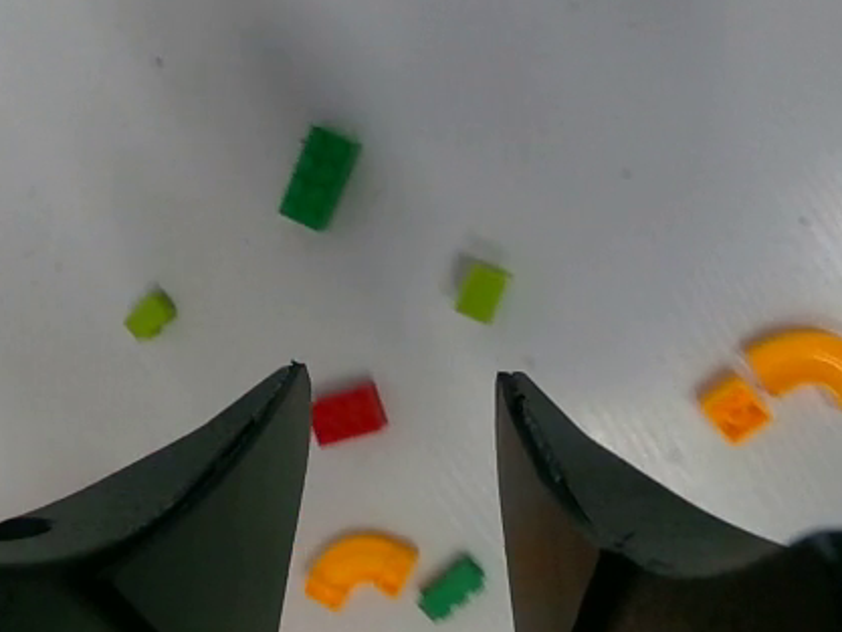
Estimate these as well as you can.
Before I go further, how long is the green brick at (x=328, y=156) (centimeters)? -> 3.2 centimeters
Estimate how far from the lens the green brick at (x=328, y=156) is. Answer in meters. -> 0.258 meters
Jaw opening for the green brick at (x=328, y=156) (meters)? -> 0.017 meters
